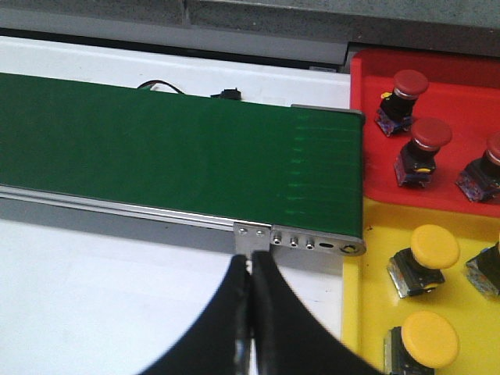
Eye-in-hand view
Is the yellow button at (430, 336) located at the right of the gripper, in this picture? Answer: yes
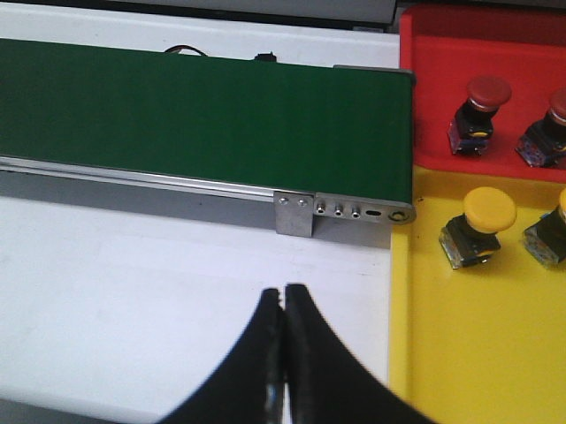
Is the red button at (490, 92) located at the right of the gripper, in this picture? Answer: yes
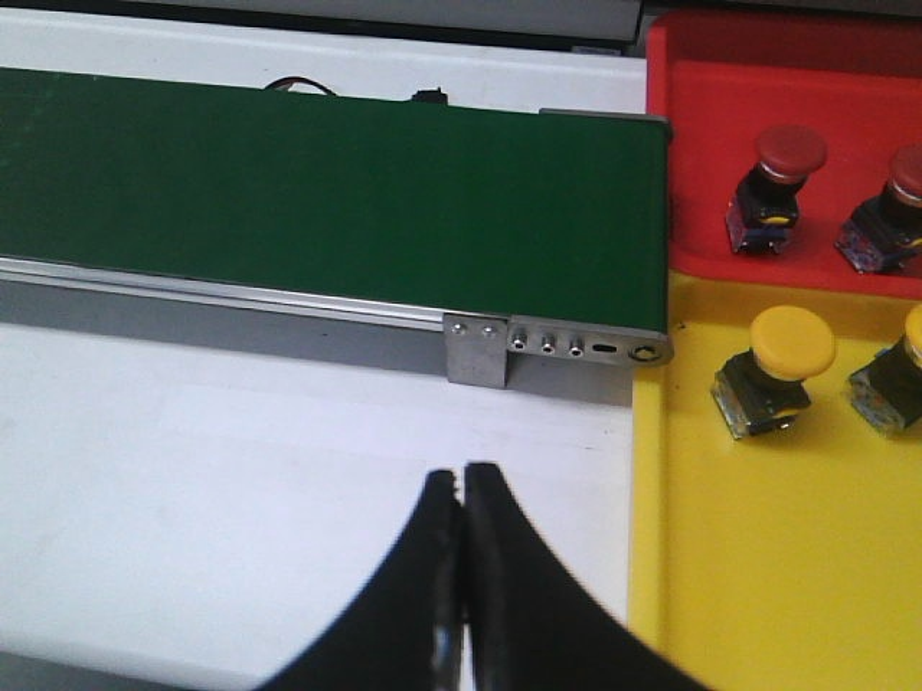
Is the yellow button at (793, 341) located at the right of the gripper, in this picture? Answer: yes
